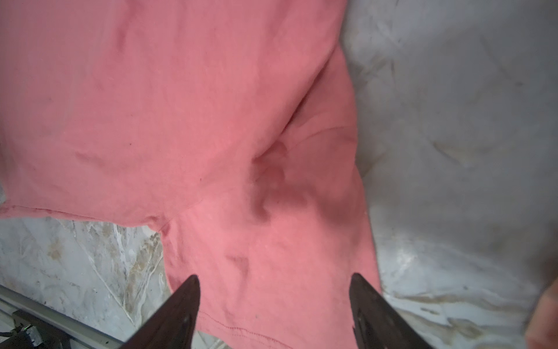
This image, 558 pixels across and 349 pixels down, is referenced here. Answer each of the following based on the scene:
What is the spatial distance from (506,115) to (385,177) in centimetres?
5.8

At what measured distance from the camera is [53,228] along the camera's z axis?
0.964ft

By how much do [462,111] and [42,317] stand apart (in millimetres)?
625

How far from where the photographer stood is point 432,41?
0.100 metres

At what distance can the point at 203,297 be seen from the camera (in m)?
0.191

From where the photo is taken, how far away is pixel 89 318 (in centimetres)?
28.8

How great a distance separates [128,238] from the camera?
22.4cm

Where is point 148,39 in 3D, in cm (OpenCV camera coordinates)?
(-10.8, -10.7, 16.8)

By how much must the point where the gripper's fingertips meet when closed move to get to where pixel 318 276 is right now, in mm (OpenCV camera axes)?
(33, 20, 47)

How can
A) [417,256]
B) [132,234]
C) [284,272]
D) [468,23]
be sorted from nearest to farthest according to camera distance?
[468,23], [417,256], [284,272], [132,234]

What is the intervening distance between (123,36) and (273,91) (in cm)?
16.1

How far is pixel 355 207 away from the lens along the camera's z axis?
4.91 inches

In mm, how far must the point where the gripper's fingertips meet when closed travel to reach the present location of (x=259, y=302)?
87

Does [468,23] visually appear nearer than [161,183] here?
Yes

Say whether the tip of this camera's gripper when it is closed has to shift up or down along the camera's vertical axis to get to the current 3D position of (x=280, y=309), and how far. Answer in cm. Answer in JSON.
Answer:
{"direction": "down", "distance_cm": 5.3}

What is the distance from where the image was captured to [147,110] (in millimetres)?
181

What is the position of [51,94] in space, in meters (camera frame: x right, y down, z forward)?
(-0.276, -0.090, 0.242)

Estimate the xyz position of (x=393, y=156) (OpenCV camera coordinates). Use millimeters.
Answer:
(69, -9, 113)

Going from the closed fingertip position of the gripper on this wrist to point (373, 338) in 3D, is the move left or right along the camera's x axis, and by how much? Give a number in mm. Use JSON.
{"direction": "right", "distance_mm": 41}

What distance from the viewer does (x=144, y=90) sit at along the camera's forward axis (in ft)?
0.587

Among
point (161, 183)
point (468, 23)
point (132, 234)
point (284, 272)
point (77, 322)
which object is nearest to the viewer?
point (468, 23)

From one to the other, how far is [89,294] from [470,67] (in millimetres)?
456

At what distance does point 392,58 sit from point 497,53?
0.143ft

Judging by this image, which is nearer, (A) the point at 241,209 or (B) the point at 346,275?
(B) the point at 346,275

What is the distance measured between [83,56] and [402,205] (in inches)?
12.67

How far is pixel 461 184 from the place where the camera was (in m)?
0.104

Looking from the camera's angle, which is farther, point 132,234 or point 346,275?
point 132,234
